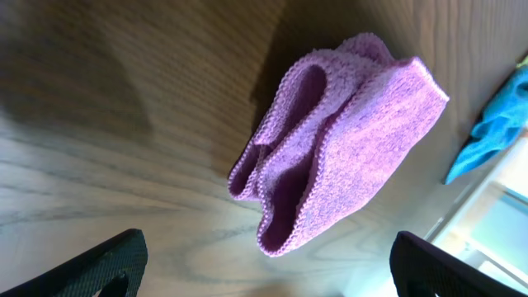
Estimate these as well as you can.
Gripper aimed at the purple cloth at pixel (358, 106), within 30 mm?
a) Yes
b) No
b) No
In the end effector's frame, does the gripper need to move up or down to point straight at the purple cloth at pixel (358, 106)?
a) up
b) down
a) up
